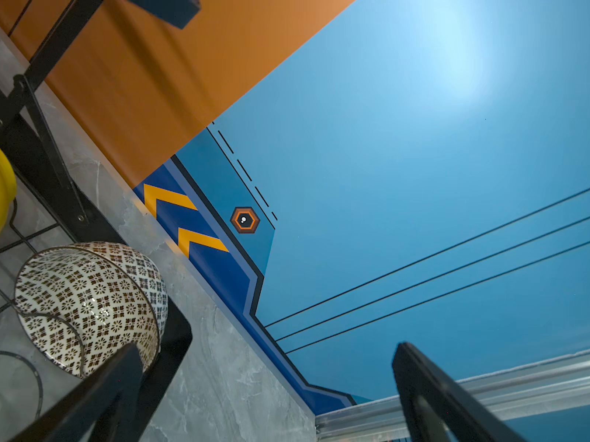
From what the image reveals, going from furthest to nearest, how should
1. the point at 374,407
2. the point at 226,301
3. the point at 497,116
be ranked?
the point at 374,407
the point at 226,301
the point at 497,116

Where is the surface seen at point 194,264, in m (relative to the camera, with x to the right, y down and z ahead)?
(-0.177, 0.070, 0.421)

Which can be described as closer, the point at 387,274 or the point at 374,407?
the point at 387,274

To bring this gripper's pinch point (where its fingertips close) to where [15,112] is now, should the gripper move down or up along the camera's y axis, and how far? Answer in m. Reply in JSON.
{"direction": "up", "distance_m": 0.130}

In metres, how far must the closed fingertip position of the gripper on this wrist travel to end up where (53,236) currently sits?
0.250

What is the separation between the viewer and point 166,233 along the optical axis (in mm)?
387

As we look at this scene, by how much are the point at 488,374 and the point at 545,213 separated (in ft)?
0.928

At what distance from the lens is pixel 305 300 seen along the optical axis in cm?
43.7

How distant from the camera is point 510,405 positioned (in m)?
0.442

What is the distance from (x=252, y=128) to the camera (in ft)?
1.069

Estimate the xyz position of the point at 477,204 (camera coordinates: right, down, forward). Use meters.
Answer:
(0.236, -0.021, 0.351)

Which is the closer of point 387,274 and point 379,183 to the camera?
point 379,183

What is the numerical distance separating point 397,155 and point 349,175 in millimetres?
63

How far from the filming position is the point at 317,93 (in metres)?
0.305

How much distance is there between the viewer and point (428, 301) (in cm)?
42.0

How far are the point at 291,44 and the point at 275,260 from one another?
284mm

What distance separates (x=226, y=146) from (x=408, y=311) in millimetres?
376

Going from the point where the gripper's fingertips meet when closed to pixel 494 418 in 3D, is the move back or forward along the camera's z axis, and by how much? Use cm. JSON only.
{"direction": "back", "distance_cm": 2.6}

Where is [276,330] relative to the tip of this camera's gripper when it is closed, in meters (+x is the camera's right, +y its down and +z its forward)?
(-0.027, 0.144, 0.376)

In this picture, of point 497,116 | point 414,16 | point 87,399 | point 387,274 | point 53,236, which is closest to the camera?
point 87,399

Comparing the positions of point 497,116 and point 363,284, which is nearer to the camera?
point 497,116

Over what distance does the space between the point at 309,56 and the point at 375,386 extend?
548 millimetres

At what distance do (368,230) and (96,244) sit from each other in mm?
325

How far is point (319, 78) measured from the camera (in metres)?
0.298

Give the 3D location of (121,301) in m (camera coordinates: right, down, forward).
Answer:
(-0.169, 0.073, 0.228)

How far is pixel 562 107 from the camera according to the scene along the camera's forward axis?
0.301m

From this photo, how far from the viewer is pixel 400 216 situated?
364 millimetres
